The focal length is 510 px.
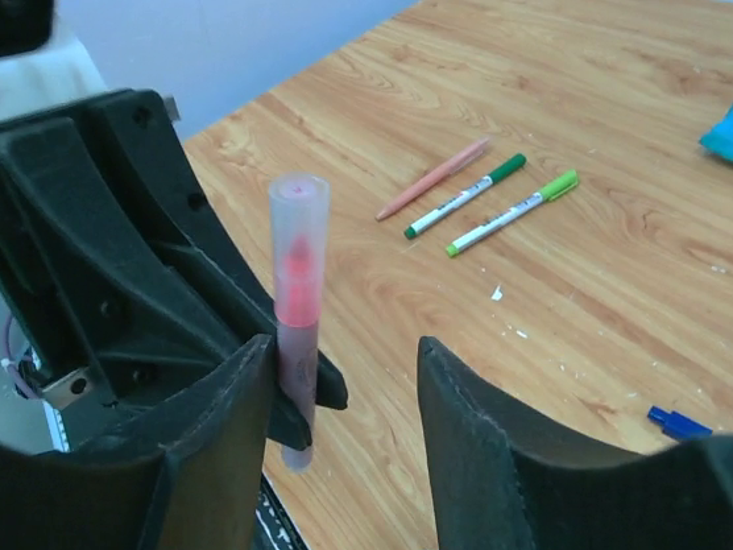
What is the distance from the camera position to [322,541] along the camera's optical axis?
32.4 centimetres

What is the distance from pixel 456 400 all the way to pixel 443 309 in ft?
1.06

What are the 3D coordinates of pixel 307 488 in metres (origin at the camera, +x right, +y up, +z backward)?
(-0.040, -0.146, -0.348)

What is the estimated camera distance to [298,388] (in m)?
0.15

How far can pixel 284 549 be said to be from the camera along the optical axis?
1.070ft

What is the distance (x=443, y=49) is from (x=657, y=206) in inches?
14.74

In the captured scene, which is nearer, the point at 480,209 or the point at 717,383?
the point at 717,383

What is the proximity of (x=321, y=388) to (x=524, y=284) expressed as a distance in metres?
0.29

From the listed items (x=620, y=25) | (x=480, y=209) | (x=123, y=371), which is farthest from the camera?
(x=620, y=25)

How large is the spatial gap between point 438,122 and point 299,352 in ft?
1.62

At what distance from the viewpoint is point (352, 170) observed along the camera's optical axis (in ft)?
1.84

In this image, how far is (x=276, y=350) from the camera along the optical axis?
14.4cm

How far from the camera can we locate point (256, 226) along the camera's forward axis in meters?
0.54

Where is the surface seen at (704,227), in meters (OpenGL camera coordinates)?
(0.268, 0.038, -0.412)

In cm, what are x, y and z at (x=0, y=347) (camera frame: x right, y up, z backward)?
(-37.7, -7.5, -51.0)

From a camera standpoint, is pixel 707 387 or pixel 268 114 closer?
pixel 707 387

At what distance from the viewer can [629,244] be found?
1.368 ft

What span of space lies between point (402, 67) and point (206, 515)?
681mm

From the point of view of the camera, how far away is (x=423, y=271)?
0.45 m

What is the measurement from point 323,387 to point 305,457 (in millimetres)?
25

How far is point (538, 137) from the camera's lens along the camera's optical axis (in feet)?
1.73

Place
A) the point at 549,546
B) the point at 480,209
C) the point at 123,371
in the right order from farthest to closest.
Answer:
the point at 480,209 → the point at 123,371 → the point at 549,546

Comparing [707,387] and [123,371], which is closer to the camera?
[123,371]
